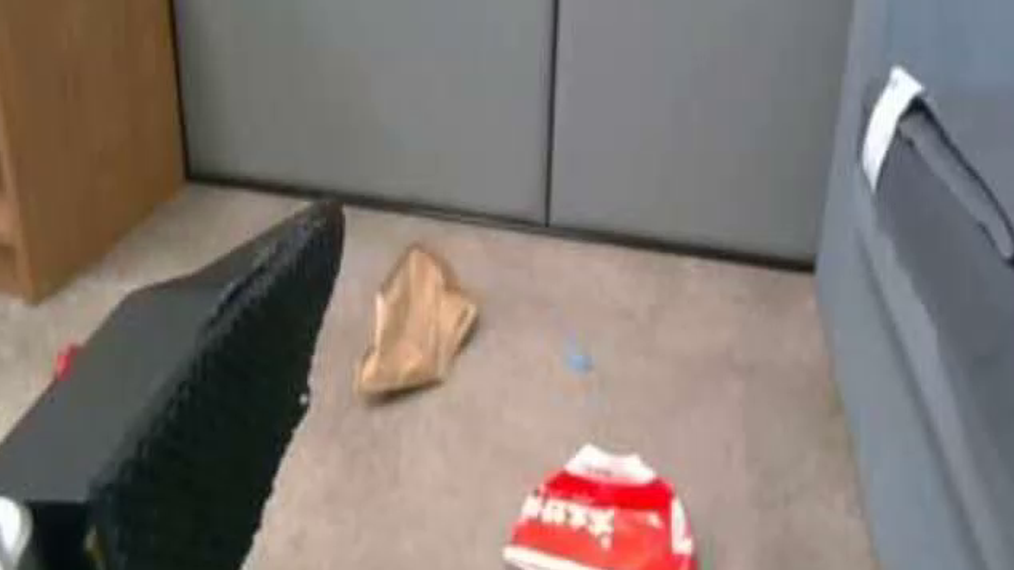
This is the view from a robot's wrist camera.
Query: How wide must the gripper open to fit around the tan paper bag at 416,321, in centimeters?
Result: 11.1 centimeters
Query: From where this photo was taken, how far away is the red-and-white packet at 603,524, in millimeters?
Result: 716 millimeters
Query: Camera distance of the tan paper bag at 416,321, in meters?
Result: 0.941 meters
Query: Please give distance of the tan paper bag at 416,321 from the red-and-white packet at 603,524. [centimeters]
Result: 33.9 centimeters
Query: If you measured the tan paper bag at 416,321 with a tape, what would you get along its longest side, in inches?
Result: 7.1 inches
